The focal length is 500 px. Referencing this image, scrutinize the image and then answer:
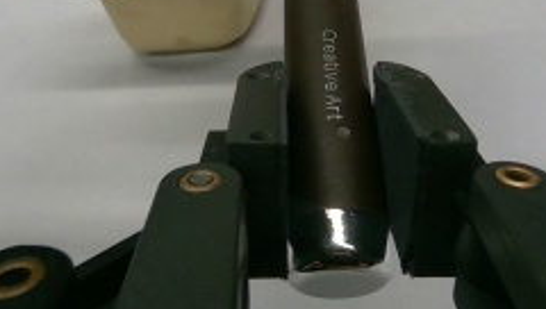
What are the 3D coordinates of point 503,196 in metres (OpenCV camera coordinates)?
(0.031, 0.006, 0.066)

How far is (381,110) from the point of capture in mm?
89

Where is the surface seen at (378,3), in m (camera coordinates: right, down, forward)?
(0.064, -0.091, 0.290)

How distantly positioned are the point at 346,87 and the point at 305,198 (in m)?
0.022

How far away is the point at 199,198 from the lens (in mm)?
67

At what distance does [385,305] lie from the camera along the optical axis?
166 mm

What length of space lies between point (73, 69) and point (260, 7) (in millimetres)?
124

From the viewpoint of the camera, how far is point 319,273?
0.080 m

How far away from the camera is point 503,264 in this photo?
0.198 ft

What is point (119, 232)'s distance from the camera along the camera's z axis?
8.40 inches

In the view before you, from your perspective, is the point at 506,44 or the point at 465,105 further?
the point at 506,44

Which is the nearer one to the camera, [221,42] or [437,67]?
[437,67]

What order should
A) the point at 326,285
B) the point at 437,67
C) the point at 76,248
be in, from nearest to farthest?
the point at 326,285, the point at 76,248, the point at 437,67

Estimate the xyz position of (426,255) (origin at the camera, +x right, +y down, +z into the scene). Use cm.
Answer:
(2.4, 1.6, 7.9)

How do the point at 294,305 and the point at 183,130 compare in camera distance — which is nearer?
the point at 294,305

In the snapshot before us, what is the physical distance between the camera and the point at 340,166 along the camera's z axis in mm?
84

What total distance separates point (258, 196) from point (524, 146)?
6.25 inches

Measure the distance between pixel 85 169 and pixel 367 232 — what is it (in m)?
0.197

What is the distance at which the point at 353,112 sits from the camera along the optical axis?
0.289 ft

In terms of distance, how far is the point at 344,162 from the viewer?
0.277 feet

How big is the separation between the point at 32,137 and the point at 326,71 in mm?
231

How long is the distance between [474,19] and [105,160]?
0.677 feet

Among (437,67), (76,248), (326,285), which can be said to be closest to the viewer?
(326,285)
